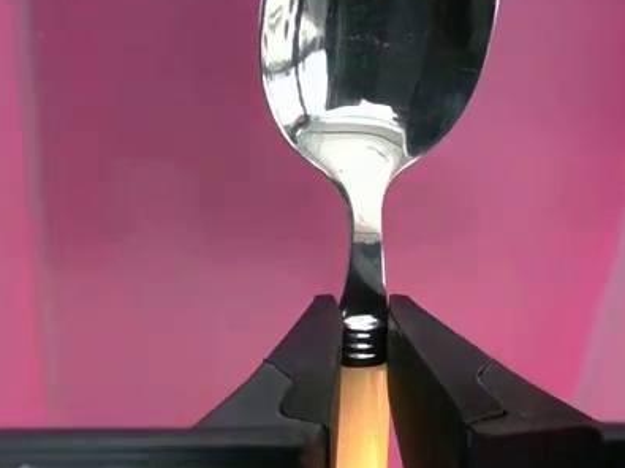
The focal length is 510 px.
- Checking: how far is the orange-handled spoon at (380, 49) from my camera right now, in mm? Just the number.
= 96
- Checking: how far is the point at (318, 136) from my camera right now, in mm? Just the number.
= 99
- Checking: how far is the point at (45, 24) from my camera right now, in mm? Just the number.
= 132
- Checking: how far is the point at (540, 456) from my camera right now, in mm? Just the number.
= 47
